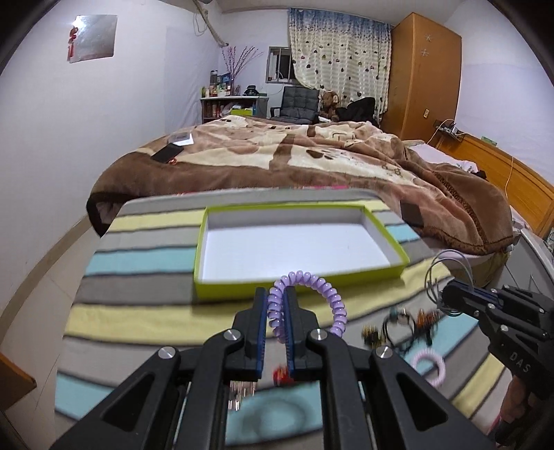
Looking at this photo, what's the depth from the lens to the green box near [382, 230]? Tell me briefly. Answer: The green box near [382, 230] sits 31.8 cm from the camera.
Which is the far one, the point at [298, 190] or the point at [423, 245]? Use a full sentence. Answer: Ranking the point at [298, 190] and the point at [423, 245] by depth, the farther comes out as the point at [298, 190].
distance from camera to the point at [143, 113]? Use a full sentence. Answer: The estimated depth of the point at [143, 113] from the camera is 131.2 cm.
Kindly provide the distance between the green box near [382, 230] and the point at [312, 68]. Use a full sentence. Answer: The green box near [382, 230] and the point at [312, 68] are 259.9 cm apart.
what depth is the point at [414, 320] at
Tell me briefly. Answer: The depth of the point at [414, 320] is 21.0 cm.
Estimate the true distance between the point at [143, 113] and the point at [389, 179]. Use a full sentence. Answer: The vector from the point at [143, 113] to the point at [389, 179] has a length of 184.7 cm.
